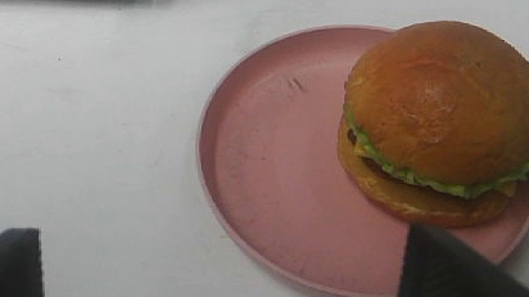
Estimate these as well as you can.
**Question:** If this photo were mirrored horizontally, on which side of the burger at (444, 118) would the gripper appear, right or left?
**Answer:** right

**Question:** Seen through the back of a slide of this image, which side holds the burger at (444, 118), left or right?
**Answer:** left

